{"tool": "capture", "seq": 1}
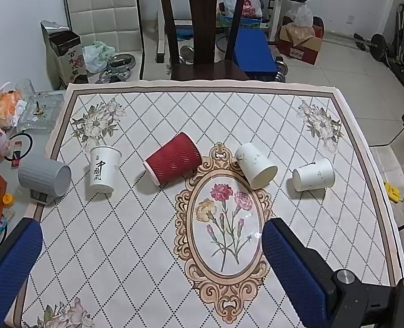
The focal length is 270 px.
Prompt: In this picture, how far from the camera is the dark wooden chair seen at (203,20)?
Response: ~1191 mm

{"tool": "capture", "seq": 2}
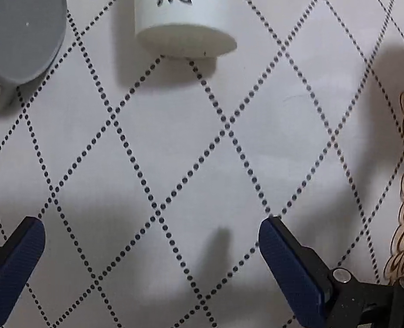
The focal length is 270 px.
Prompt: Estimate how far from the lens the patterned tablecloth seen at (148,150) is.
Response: ~150 mm

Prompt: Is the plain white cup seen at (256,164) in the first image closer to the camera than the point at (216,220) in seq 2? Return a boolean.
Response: False

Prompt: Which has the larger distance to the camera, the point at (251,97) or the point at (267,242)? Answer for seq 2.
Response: The point at (251,97)

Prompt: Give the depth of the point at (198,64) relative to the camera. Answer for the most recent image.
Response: ~152 mm

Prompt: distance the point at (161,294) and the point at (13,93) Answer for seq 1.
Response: ~709 mm

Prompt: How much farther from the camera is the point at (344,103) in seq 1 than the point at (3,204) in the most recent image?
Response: 643 mm

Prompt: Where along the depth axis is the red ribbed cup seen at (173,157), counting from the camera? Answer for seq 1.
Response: ~550 mm

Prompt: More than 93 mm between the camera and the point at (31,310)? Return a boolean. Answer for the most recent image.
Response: True

